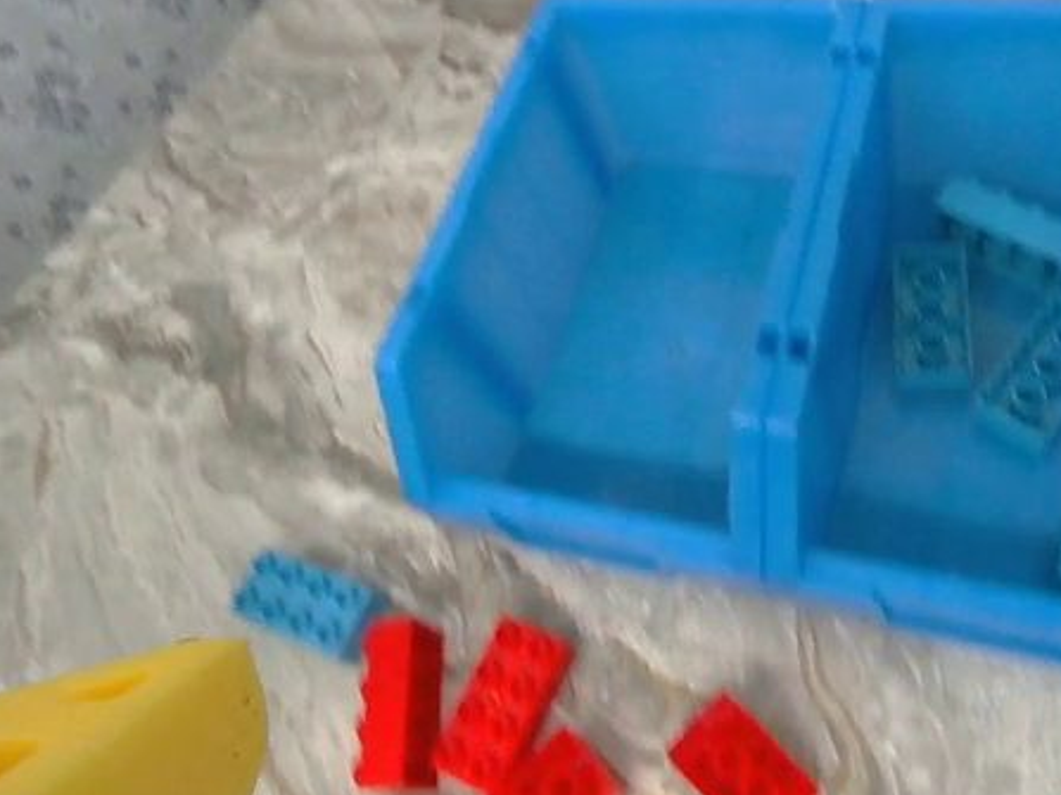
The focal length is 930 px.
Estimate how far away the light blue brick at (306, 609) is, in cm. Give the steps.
Actual span ≈ 3.1 cm
Opposite edges: (294, 640), (323, 570)
Span in pixels = sqrt((323 - 294)^2 + (640 - 570)^2) = 76 px
Distance = focal length * actual span / span in pixels = 930 * 3.1 / 76 = 37.9 cm
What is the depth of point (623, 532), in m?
0.351
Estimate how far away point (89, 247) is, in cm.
59.0
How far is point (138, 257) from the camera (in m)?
0.575
